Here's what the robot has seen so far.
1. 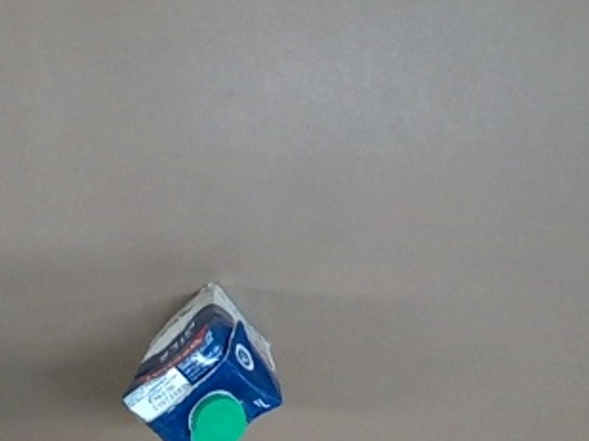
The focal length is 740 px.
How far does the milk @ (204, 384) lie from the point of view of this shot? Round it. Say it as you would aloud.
Forty-three centimetres.
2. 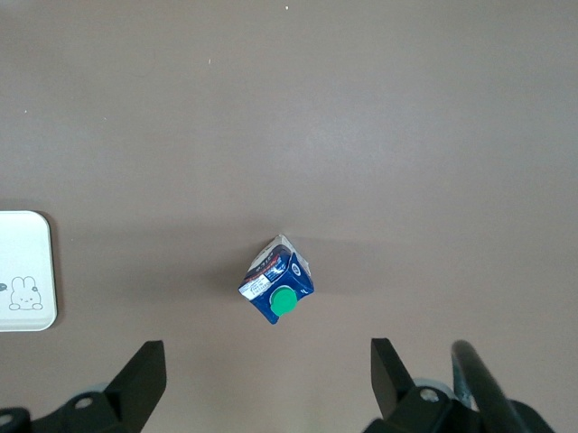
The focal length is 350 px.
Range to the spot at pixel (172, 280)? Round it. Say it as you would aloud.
Sixty-four centimetres.
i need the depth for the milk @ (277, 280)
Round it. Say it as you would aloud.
Forty-four centimetres.
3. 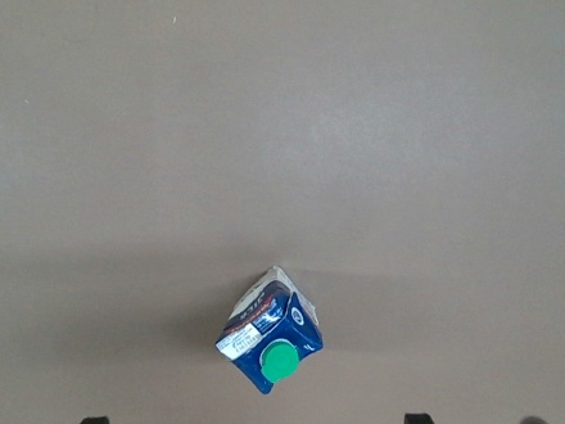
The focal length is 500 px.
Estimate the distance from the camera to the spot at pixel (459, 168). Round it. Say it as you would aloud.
Sixty-two centimetres.
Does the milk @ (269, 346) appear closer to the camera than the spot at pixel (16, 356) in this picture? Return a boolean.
True
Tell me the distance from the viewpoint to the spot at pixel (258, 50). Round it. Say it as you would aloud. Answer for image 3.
Sixty-one centimetres.
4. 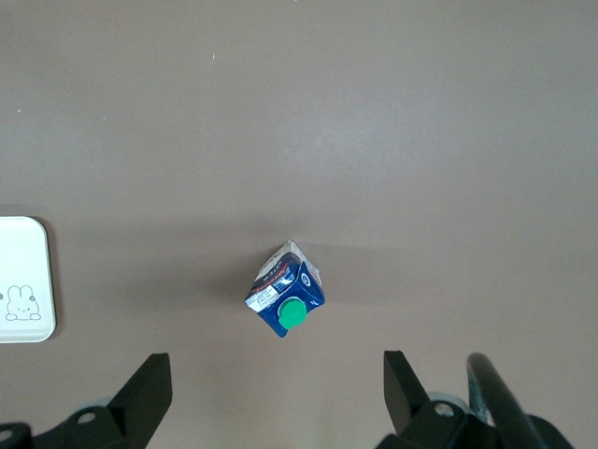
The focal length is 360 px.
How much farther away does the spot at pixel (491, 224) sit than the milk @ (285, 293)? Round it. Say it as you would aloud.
Nineteen centimetres.
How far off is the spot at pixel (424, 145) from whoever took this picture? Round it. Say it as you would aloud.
Sixty centimetres.
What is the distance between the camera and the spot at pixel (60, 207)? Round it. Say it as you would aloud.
Sixty centimetres.
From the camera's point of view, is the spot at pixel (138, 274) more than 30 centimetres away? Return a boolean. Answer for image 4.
True
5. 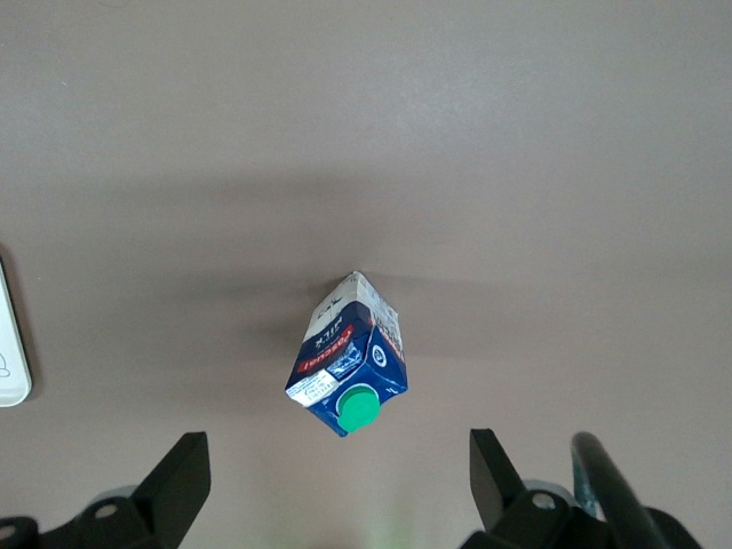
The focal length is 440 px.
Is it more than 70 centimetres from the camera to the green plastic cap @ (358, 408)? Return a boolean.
False
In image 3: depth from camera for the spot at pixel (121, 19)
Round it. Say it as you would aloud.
Sixty-one centimetres.
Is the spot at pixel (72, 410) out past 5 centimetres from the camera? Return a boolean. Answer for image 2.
True
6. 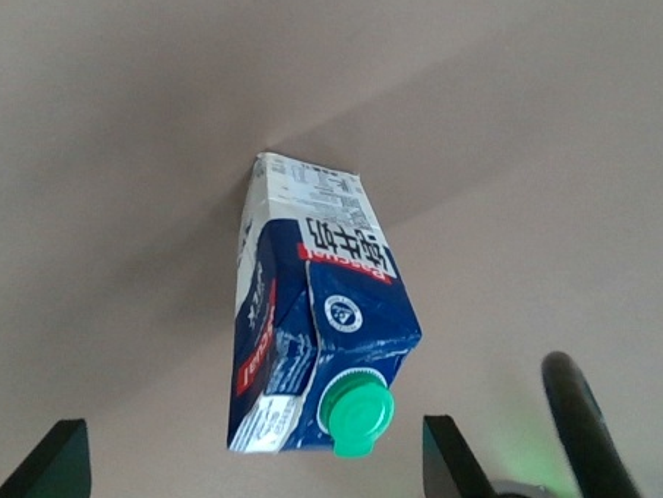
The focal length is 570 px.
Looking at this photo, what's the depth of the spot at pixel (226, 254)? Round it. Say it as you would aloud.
Forty-three centimetres.
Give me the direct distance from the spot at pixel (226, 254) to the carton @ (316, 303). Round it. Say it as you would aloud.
Twenty centimetres.
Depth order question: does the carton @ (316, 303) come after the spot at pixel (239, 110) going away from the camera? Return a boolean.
False
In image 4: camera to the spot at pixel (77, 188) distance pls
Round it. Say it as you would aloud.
Sixty centimetres.
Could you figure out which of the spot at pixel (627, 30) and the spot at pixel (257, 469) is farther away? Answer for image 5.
The spot at pixel (257, 469).
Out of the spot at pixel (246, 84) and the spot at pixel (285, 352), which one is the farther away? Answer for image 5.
The spot at pixel (285, 352).
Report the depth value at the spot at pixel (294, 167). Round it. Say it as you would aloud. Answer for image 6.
Thirty-nine centimetres.
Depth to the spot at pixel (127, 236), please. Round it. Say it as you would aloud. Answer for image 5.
Fifty centimetres.
